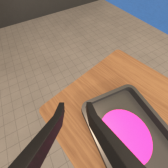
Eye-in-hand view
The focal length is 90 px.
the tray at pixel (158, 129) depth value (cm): 17.6
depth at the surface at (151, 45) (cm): 29.7
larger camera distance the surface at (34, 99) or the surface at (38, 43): surface at (38, 43)
